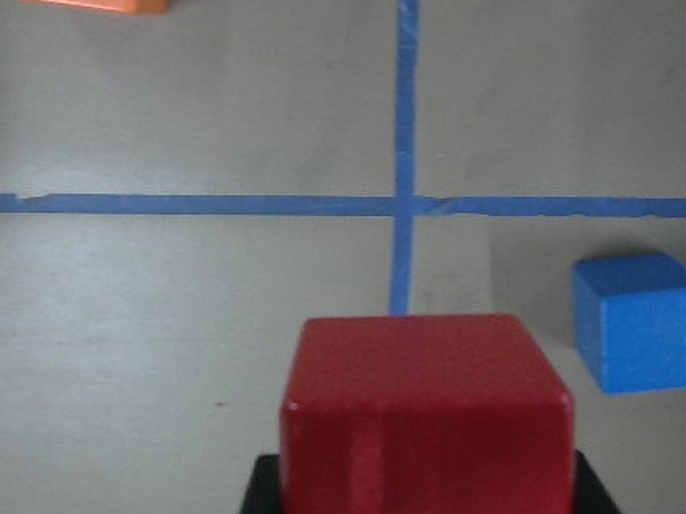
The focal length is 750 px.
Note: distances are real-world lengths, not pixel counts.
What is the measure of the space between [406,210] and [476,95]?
6.4 cm

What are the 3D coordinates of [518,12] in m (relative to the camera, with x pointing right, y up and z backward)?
(0.080, 0.112, -0.333)

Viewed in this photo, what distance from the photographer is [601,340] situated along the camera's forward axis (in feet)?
1.087

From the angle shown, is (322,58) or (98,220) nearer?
(322,58)

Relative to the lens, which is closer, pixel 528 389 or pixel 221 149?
pixel 528 389

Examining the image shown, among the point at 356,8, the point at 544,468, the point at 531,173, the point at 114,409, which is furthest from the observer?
the point at 114,409

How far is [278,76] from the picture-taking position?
34.3 centimetres

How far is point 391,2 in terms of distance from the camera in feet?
1.090

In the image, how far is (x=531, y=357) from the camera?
0.144m

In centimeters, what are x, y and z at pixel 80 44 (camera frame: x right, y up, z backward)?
(-12.0, 9.8, -34.0)

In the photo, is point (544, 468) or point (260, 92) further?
point (260, 92)

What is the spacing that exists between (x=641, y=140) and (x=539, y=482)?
0.263m

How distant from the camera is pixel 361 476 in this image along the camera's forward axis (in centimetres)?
13.2

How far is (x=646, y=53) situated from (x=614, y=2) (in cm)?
2.8

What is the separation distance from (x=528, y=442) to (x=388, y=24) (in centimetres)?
24.8

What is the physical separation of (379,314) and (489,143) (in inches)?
4.02

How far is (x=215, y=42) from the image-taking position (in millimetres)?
339

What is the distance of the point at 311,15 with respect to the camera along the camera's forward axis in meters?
0.335

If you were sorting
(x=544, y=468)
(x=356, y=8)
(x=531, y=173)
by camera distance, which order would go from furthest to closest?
(x=531, y=173) → (x=356, y=8) → (x=544, y=468)

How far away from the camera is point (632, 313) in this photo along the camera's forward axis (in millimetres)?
325

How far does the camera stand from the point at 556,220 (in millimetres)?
363

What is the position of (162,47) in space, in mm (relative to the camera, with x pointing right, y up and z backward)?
(-83, 96, -340)

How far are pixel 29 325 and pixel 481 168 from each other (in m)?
0.240
